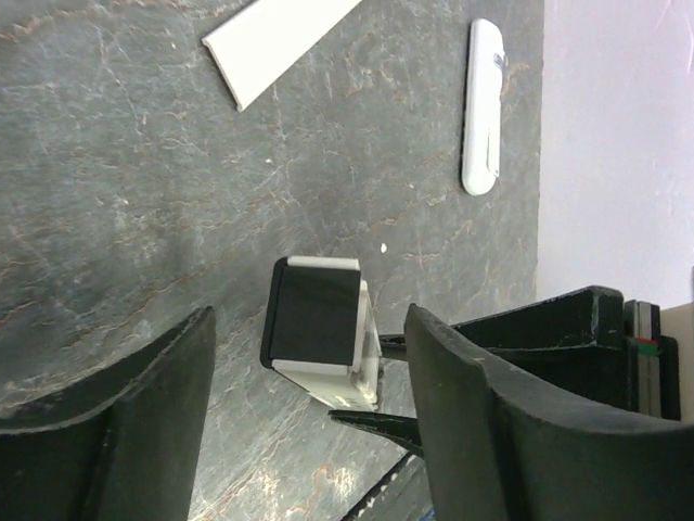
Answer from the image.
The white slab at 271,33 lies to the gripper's left.
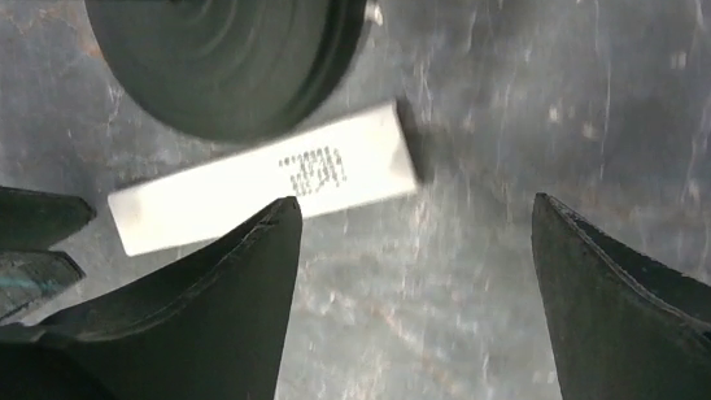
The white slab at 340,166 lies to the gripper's left.
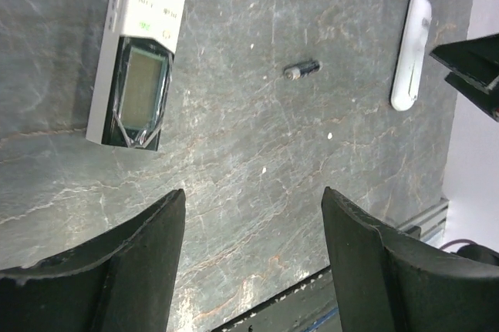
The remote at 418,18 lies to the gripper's right.
